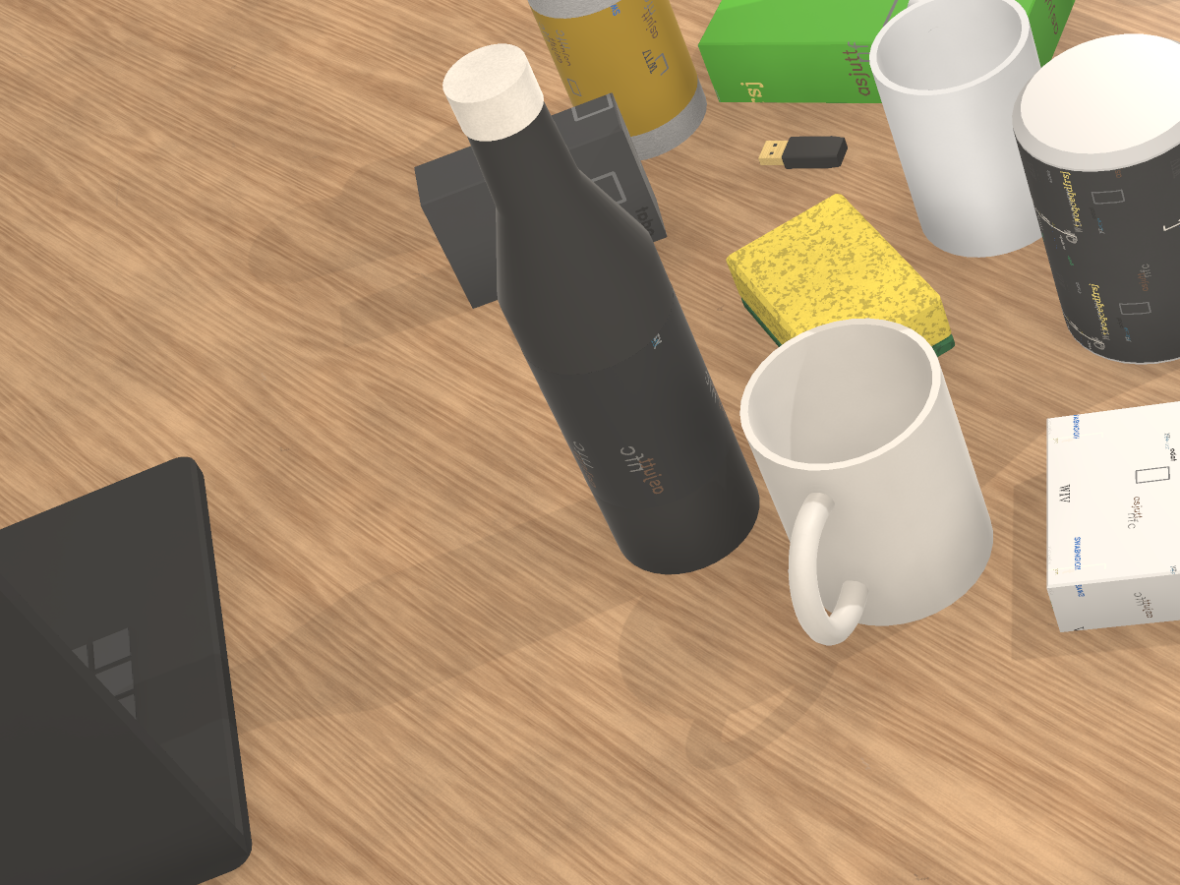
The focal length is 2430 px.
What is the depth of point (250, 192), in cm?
122.0
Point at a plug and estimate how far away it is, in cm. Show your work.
Pixel: (804, 152)
Opposite edges: (761, 152), (846, 152)
Size in the image = 846 - 761 = 85 px
Physical size ≈ 4.0 cm
Distance = focal length * physical size / size in the image = 2430 * 4.0 / 85 = 114.4 cm
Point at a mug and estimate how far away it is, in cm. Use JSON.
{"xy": [960, 122], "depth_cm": 96.2}
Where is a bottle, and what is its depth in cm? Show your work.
Pixel: (603, 331)
Opposite edges: (518, 343), (665, 272)
Size in the image = sqrt((665 - 518)^2 + (343 - 272)^2) = 163 px
Physical size ≈ 5.9 cm
Distance = focal length * physical size / size in the image = 2430 * 5.9 / 163 = 88.0 cm
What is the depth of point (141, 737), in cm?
84.2
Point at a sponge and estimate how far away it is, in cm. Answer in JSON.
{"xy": [834, 277], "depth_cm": 99.0}
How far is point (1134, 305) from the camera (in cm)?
91.5
